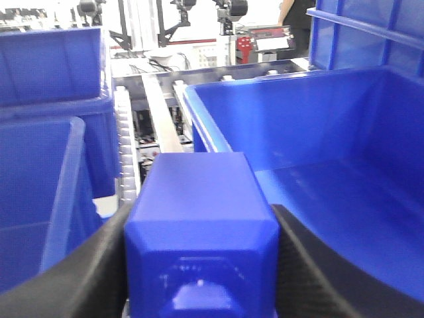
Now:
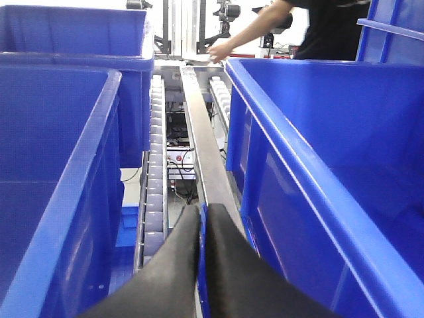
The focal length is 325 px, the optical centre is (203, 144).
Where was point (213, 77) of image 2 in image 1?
[176, 81]
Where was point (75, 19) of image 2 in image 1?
[29, 44]
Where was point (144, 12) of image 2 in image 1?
[98, 27]
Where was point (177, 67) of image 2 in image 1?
[140, 77]
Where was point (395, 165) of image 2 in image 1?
[348, 157]
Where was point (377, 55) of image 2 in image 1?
[328, 44]
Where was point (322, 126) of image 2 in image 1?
[278, 134]
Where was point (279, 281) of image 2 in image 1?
on the gripper
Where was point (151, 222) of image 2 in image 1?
hidden
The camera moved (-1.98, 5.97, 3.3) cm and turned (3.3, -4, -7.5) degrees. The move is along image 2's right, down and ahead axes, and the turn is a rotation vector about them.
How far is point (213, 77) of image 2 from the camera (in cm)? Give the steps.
In image 1: (176, 81)
Lens distortion: small
Without the rotation = (176, 81) rotated by (-3.3, 4, 7.5) degrees = (206, 99)
Parallax in y = 99 - 77 = 22 px
Pixels from centre = 99 - 144 = -45 px
Depth = (focal length * move down - pixels from centre * move ahead) / parallax = (325 * 5.97 - (-45) * 3.3) / 22 = (1940.25 - (-148.5)) / 22 = 2088.75 / 22 = 94.9 cm
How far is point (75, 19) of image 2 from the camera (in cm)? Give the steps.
In image 1: (29, 44)
Lens distortion: small
Without the rotation = (29, 44) rotated by (-3.3, 4, 7.5) degrees = (72, 48)
Parallax in y = 48 - 19 = 29 px
Pixels from centre = 48 - 144 = -96 px
Depth = (focal length * move down - pixels from centre * move ahead) / parallax = (325 * 5.97 - (-96) * 3.3) / 29 = (1940.25 - (-316.8)) / 29 = 2257.05 / 29 = 77.8 cm
